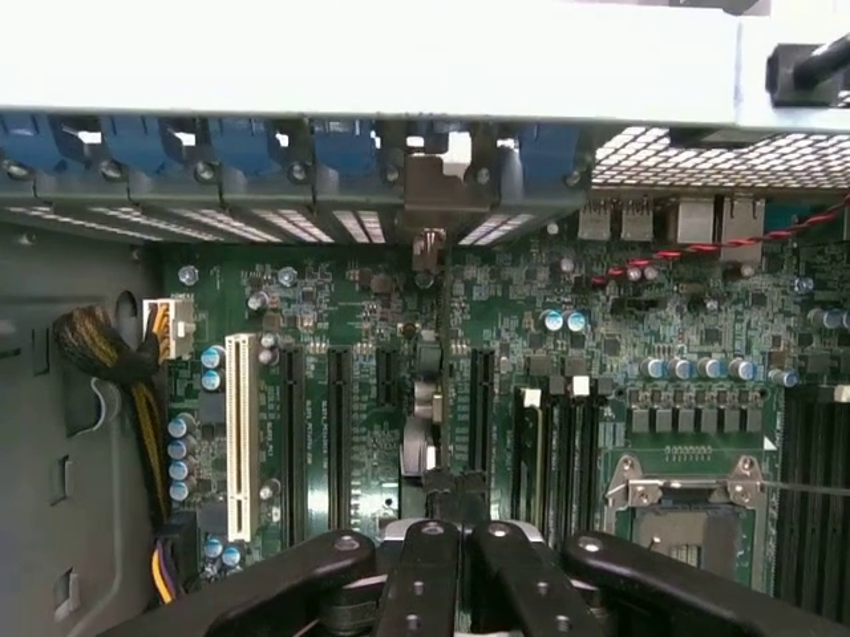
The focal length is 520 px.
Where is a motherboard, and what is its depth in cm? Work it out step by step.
Pixel: (598, 385)
Edge pixels: (168, 395), (782, 408)
Size in pixels = √((782 − 168)² + (408 − 395)²) = 614 px
Real size ≈ 27.5 cm
Distance = focal length × real size ÷ size in pixels = 520 × 27.5 ÷ 614 = 23.3 cm
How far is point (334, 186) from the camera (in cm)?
11.7
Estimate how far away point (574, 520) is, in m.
0.234
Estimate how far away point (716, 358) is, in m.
0.228
